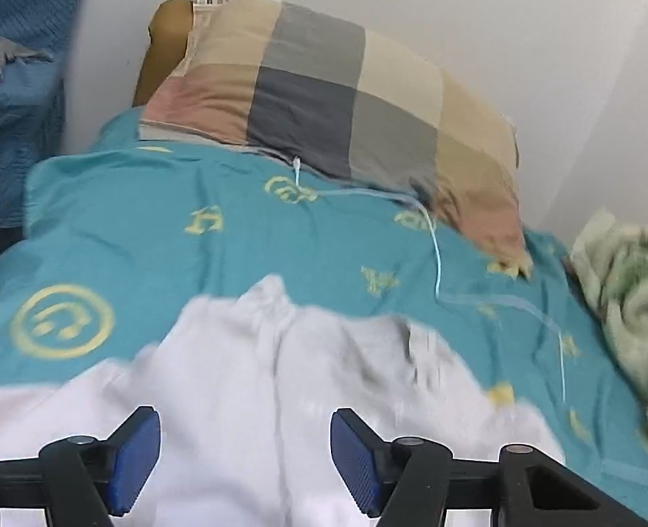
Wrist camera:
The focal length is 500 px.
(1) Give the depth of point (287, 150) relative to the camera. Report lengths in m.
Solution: 0.757 m
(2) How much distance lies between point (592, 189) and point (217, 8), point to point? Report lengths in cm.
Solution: 104.2 cm
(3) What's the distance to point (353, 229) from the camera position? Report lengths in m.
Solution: 0.635 m
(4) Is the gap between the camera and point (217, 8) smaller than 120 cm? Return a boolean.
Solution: true
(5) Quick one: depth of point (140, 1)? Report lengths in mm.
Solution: 902 mm
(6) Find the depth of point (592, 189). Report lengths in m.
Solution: 1.222 m
